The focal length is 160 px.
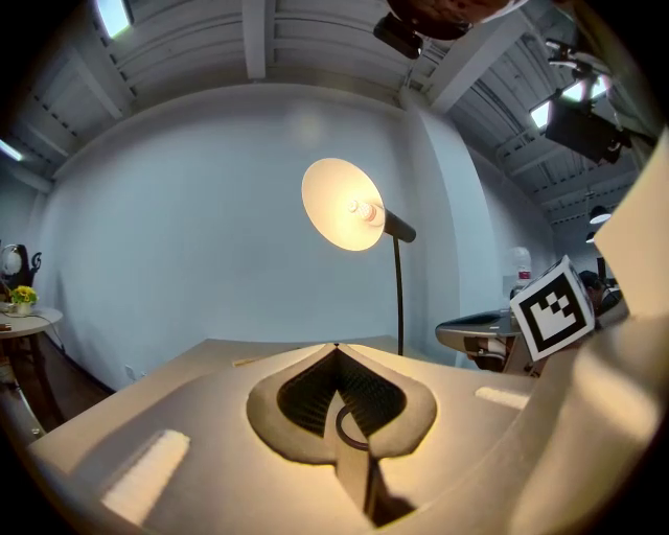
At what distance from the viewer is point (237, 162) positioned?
31.57 inches

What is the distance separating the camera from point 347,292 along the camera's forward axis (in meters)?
0.852

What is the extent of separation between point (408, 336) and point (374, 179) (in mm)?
1073

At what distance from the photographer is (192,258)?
697 mm

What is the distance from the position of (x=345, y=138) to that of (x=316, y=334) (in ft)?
4.371

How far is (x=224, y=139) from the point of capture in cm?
79.5

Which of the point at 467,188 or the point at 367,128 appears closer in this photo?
the point at 467,188

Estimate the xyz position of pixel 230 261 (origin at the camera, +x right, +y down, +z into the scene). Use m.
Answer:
(-0.548, -0.019, 0.744)

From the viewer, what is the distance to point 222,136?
792 mm

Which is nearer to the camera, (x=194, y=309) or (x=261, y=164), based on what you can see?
(x=194, y=309)

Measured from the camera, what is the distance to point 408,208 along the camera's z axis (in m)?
1.011

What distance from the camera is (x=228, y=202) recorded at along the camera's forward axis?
0.770 metres

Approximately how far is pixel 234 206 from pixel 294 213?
34.9 cm

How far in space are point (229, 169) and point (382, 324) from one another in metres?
1.330

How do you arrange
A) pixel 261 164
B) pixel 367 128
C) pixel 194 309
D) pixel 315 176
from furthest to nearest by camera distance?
1. pixel 367 128
2. pixel 261 164
3. pixel 194 309
4. pixel 315 176

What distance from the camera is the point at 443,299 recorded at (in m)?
0.822

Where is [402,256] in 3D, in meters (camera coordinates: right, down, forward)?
(0.437, -0.057, 0.961)

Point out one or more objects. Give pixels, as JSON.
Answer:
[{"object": "shade", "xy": [344, 204]}]
